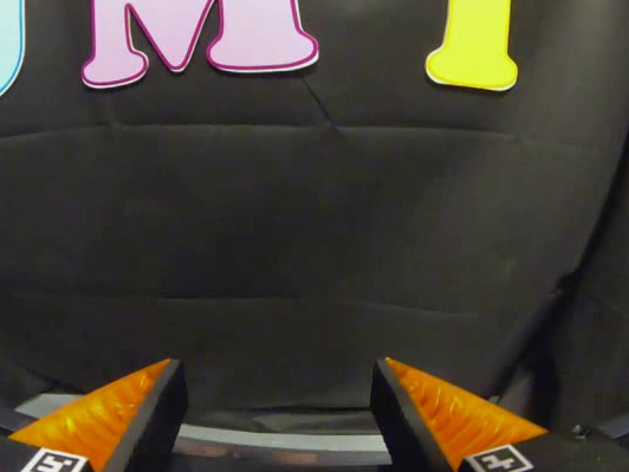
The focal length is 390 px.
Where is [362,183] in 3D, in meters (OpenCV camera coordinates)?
(0.071, -0.087, 0.564)

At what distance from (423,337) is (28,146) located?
82.9 centimetres

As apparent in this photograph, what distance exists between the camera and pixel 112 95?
0.475 metres

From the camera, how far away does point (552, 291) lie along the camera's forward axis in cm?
70.2

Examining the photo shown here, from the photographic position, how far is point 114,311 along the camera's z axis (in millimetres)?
664

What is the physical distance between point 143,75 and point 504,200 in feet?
1.971

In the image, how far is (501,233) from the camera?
62.0cm

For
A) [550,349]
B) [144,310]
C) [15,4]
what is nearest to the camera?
[15,4]

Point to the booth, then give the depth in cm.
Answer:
(273,231), 59.6 cm

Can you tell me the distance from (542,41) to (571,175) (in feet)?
0.881

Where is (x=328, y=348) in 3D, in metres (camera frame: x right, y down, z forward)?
(0.029, 0.251, 0.727)

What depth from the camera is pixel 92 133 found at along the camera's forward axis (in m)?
0.502

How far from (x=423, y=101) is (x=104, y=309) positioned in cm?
69.8

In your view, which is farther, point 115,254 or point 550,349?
point 550,349

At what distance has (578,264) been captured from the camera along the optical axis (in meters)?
0.675

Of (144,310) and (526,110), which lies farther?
(144,310)

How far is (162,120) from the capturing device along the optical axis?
501 millimetres

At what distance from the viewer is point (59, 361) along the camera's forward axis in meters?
0.747
